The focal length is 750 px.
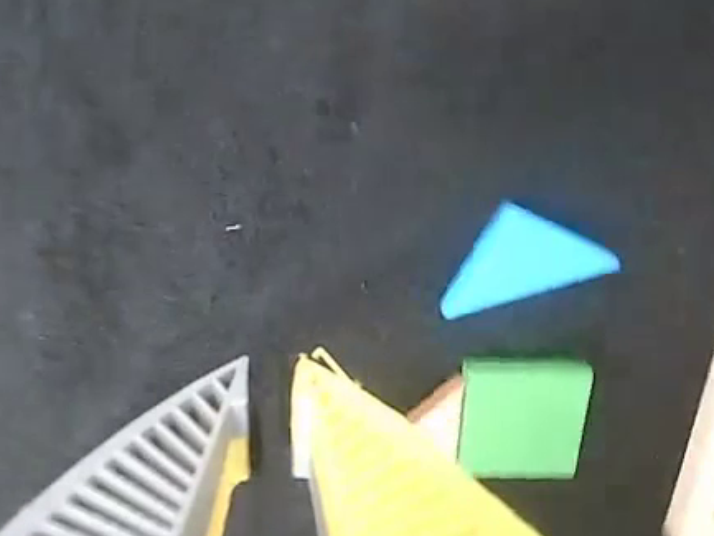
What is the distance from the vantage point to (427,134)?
0.19m

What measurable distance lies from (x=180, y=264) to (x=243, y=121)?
0.137ft

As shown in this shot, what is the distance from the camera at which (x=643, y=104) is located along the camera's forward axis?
190 mm

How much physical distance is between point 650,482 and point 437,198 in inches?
4.55

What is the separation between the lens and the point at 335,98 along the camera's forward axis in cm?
18.3

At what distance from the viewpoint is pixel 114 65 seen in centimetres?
17.6

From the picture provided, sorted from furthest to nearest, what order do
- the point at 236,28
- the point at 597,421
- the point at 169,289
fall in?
1. the point at 597,421
2. the point at 169,289
3. the point at 236,28

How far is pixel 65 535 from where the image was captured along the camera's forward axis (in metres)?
0.08

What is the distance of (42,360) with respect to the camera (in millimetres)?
204

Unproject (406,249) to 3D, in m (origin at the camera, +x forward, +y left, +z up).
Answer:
(0.199, -0.013, 0.005)

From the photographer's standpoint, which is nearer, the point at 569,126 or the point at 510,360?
the point at 569,126

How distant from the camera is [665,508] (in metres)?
0.24

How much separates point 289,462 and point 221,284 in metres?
0.06

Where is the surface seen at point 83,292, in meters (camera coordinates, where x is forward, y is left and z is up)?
(0.197, 0.073, -0.007)

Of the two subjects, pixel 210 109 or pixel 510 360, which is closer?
pixel 210 109

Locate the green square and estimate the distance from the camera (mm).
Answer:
(525,416), 214 mm

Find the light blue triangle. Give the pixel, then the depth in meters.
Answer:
[525,263], 0.197 meters

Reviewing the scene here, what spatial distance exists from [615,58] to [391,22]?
2.15 inches

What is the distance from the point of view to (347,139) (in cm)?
18.8
